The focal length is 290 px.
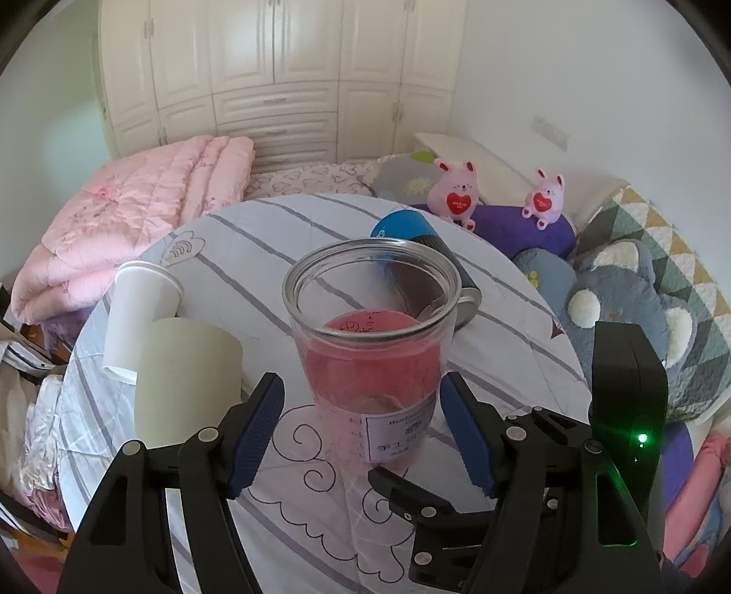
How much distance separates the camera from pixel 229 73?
115.0 cm

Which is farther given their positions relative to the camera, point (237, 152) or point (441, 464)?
point (237, 152)

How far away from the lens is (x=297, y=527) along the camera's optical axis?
0.437 feet

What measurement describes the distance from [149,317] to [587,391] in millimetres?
397

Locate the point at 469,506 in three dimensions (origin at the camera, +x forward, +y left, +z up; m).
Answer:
(0.147, -0.072, -0.142)

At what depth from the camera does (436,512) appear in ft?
0.33

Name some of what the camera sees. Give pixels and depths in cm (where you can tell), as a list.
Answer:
- white paper cup (135,318): 16.6 cm
- clear glass cup (372,341)
- pale cup (186,373): 13.7 cm

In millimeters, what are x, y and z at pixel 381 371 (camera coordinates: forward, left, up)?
(97, -6, -26)

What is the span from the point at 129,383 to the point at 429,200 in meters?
0.63

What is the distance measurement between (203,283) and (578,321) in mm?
733

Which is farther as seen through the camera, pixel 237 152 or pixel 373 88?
pixel 373 88

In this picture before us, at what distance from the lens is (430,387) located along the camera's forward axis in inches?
4.43

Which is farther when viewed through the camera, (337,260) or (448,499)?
(448,499)

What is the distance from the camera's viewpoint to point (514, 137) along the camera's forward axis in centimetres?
113.6

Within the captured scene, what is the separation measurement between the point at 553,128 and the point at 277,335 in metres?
1.34

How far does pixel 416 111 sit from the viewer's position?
63.15 inches

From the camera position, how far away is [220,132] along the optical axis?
1.41 m

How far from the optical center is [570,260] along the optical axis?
27.26 inches
